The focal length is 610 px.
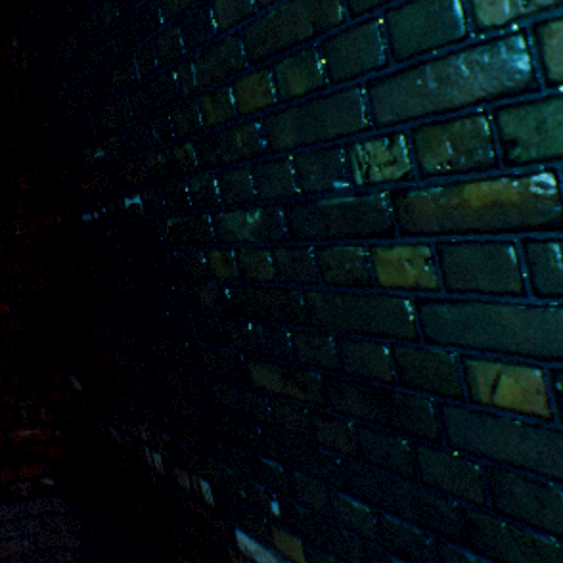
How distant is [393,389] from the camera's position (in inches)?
48.7

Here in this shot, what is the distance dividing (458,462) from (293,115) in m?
0.68

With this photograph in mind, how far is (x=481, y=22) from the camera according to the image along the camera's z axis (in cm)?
88

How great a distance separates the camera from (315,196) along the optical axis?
1228 millimetres

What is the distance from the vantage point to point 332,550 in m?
1.56

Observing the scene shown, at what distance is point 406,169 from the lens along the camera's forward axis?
105 centimetres

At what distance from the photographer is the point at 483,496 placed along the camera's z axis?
1159 millimetres

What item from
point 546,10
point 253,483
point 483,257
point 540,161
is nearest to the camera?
point 546,10

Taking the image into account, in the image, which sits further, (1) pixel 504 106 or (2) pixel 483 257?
(2) pixel 483 257

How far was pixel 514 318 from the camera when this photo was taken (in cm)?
100

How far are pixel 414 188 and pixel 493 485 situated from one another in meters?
0.50

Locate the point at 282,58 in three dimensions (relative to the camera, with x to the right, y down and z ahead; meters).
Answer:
(0.00, -0.44, 1.17)

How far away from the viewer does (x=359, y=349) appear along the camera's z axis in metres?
1.27

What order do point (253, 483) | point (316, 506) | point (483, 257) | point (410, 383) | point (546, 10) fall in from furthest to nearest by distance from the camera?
point (253, 483)
point (316, 506)
point (410, 383)
point (483, 257)
point (546, 10)

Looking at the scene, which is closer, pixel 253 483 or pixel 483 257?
pixel 483 257

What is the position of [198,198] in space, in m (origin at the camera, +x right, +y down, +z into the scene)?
(-0.22, -0.22, 1.55)

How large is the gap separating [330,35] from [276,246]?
47 centimetres

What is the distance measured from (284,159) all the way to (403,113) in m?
0.31

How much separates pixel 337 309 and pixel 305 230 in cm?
17

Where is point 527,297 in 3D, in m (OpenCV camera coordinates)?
(0.33, 0.01, 0.97)

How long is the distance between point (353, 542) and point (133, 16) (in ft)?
4.53

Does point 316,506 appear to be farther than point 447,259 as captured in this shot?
Yes

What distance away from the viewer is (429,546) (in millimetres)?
1300
